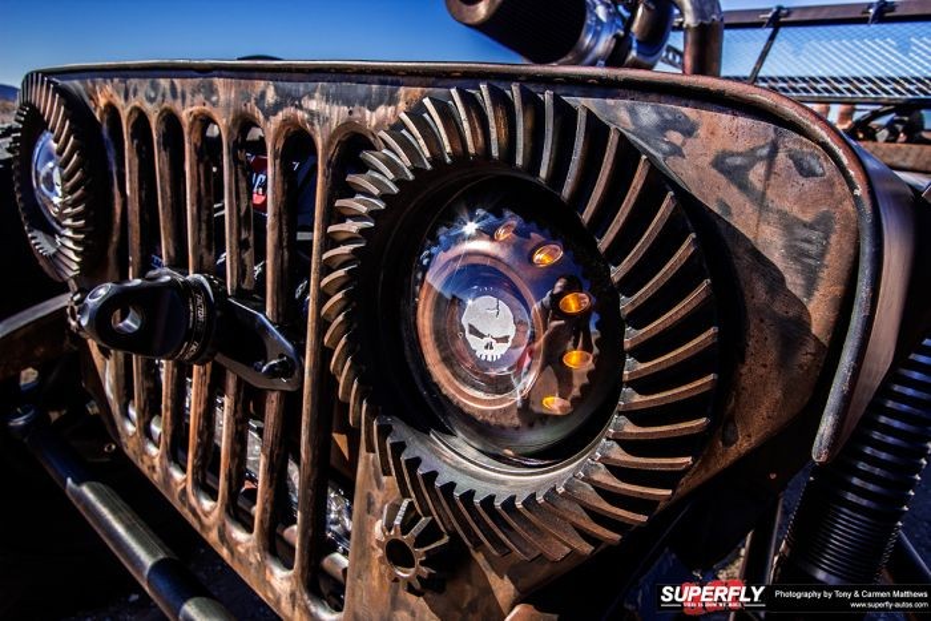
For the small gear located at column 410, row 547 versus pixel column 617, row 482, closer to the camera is pixel column 617, row 482.
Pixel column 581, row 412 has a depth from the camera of 0.570 m.
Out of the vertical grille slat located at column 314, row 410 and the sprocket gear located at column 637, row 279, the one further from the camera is the vertical grille slat.
